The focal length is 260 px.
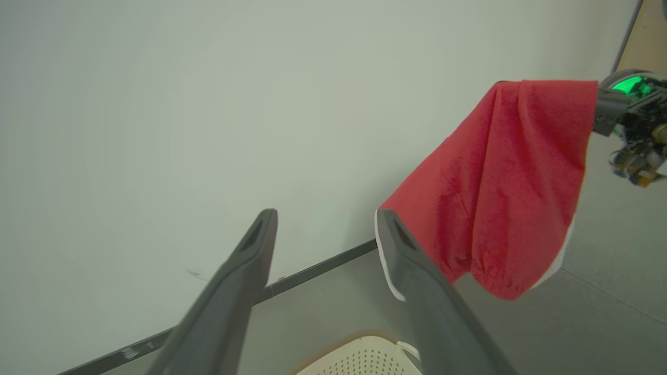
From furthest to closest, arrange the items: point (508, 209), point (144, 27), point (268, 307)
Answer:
point (268, 307) → point (144, 27) → point (508, 209)

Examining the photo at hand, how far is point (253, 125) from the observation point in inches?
19.29

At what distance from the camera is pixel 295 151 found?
56.0cm

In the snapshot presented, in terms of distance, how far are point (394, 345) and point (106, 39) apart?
64.2 cm

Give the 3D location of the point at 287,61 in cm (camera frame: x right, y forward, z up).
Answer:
(-8.4, 47.0, 22.5)

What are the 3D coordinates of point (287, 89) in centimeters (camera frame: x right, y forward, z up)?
(-8.8, 49.4, 18.0)

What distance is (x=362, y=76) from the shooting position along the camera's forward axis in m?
0.562

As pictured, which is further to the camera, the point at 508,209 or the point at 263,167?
the point at 263,167

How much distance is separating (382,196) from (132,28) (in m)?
0.655

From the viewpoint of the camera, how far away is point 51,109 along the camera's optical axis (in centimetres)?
33.7

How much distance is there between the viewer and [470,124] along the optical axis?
0.685 feet

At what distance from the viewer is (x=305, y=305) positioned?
0.680 m

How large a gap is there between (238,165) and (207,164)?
5.7 cm

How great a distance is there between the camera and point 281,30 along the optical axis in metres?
0.440

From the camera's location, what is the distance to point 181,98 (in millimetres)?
413

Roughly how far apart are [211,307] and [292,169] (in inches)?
20.46

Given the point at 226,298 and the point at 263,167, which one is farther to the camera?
the point at 263,167

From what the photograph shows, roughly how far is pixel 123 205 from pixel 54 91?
0.199 meters

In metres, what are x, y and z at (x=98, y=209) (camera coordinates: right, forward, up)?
(-0.395, 0.417, -0.044)

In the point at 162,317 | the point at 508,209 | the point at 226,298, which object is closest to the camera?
the point at 226,298

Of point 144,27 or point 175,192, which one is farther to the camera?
point 175,192

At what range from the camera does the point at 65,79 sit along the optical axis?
33.1 cm

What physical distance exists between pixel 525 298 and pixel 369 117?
0.461 m
